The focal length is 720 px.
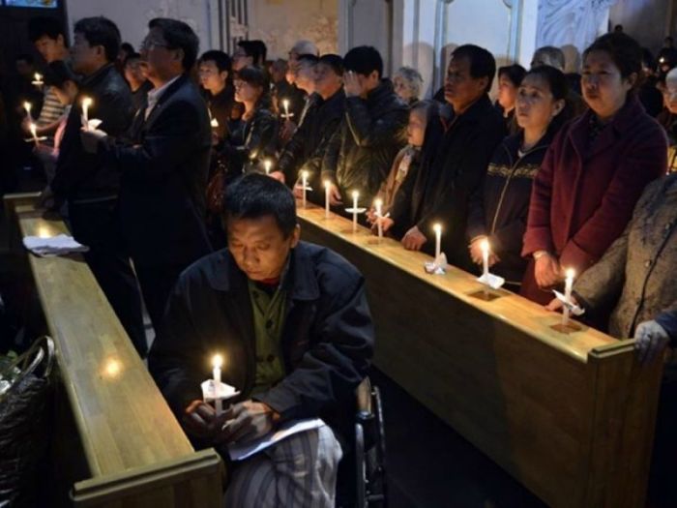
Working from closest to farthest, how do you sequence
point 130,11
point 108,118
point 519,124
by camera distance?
point 519,124 < point 108,118 < point 130,11

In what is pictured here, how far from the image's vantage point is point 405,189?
153 inches

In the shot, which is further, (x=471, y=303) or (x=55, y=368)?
(x=471, y=303)

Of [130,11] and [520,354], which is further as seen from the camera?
[130,11]

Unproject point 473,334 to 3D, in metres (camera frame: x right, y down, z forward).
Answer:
(0.53, 0.31, 2.82)

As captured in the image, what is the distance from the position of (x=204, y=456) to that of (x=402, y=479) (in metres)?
1.60

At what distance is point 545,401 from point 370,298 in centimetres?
130

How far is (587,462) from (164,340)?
1397mm

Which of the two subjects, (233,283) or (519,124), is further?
(519,124)

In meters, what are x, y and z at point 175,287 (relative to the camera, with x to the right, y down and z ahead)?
(-0.48, 0.10, 2.11)

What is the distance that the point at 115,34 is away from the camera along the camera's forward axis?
3930 millimetres

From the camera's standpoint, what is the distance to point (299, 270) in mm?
2082

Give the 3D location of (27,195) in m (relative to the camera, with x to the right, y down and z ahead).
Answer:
(-1.84, -0.34, 4.27)

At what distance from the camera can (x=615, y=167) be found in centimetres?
274

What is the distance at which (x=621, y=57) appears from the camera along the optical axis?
2758 mm

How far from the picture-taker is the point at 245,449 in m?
1.88

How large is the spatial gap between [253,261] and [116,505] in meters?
0.77

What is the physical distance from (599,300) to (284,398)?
1.36 meters

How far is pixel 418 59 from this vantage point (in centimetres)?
697

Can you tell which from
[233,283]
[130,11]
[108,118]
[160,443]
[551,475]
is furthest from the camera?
[130,11]

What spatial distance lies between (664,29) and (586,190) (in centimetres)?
1020

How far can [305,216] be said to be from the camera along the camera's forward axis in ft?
14.1

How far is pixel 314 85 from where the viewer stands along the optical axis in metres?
5.28
